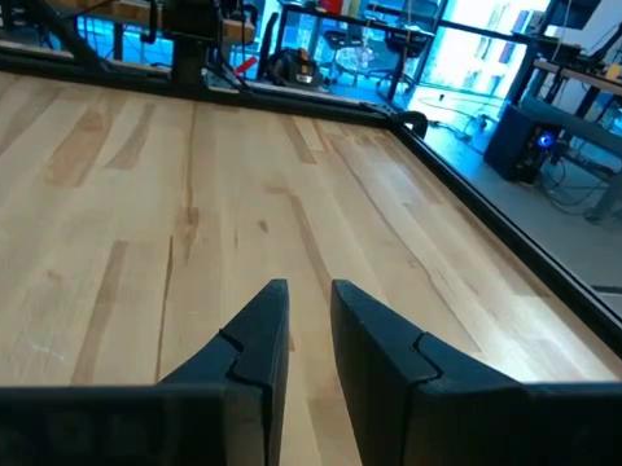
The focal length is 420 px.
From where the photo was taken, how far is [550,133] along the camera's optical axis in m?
3.246

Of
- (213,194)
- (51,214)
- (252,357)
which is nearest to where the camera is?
(252,357)

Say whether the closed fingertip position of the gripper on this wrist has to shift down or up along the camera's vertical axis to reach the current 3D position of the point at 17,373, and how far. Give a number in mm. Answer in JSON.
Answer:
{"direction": "down", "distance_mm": 57}

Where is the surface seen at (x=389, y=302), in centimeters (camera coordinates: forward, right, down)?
(34.7, 6.2, 5.6)

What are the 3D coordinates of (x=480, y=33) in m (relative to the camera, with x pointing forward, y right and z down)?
(4.111, 1.594, -1.898)

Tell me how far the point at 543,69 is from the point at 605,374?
3.634 metres

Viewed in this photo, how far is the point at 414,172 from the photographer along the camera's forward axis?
2.028 feet

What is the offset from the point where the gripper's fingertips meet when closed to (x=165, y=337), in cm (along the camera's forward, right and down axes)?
(14.9, -9.3, 4.7)

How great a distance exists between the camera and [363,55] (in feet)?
14.207

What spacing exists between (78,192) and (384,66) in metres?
4.524

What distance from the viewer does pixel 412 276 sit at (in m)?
0.388

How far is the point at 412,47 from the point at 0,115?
14.830 feet

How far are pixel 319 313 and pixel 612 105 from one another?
12.701ft

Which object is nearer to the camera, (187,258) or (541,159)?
(187,258)

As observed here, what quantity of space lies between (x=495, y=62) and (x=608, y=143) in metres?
1.638

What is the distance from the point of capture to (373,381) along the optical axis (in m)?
0.073

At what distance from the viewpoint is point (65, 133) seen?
46.5cm

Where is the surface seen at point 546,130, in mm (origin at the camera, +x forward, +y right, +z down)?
(3221, 1716, -756)

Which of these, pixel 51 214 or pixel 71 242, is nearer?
pixel 71 242

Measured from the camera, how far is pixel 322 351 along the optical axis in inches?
11.14

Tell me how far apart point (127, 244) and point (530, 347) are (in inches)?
12.86

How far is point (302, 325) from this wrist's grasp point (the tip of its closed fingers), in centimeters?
19.5

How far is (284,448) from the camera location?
218 mm

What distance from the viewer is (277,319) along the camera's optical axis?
0.270ft

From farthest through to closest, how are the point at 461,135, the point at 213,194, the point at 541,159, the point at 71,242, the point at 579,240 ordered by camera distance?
the point at 461,135
the point at 541,159
the point at 579,240
the point at 213,194
the point at 71,242

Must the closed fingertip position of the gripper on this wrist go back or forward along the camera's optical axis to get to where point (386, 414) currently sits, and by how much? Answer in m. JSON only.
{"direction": "back", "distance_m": 0.041}

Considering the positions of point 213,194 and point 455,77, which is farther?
point 455,77
